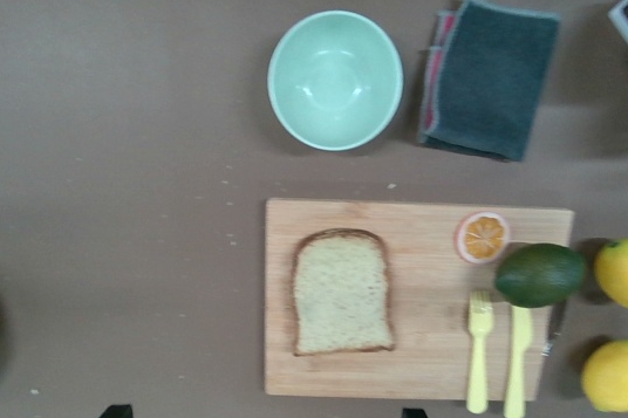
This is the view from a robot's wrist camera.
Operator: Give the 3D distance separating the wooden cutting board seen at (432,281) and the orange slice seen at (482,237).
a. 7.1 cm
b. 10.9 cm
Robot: a
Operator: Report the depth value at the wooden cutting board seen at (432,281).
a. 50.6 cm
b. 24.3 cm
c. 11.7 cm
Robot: a
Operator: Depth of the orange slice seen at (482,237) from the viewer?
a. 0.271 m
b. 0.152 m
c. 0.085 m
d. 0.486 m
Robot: d
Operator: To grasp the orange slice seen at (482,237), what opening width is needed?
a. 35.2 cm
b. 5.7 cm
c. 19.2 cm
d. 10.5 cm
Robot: b
